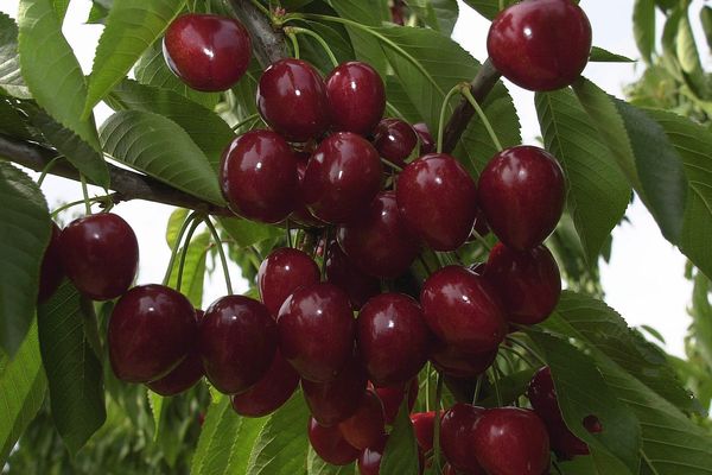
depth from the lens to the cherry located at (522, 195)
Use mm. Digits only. 340
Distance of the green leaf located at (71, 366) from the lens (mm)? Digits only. 369
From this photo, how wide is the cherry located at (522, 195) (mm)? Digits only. 22
